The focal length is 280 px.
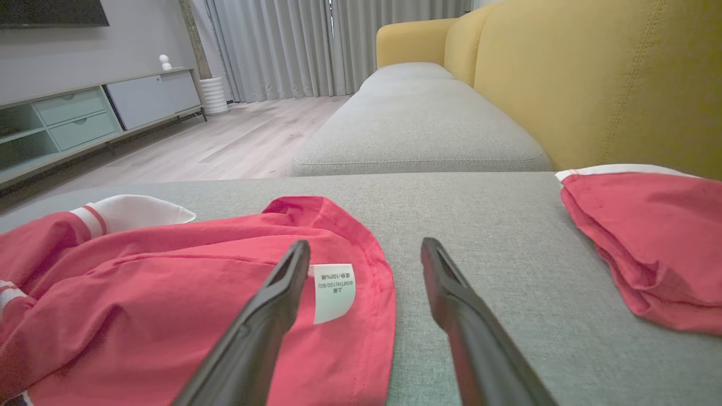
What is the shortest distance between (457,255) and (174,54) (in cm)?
362.0

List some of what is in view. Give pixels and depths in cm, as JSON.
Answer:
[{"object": "small white care label", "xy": [334, 290], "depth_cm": 15.8}]

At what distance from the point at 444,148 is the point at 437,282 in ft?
1.684

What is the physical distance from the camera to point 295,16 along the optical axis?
3.078 m

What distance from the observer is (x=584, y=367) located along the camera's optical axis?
5.81 inches

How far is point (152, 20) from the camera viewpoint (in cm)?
244.7

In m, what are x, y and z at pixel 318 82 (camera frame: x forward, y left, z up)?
(3.412, 0.526, 1.773)

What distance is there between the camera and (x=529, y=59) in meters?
0.703

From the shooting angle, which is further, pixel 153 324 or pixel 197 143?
pixel 197 143

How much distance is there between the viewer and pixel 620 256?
19.4cm

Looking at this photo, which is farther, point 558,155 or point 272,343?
point 558,155

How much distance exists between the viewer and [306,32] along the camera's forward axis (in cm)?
315.1

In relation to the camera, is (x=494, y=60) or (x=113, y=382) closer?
(x=113, y=382)

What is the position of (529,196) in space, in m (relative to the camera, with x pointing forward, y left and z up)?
(0.306, -0.187, 0.032)

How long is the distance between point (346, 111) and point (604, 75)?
0.627m

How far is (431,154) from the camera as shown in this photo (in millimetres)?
543

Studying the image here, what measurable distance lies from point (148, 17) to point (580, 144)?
137.38 inches

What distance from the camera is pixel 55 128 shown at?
152.9 cm
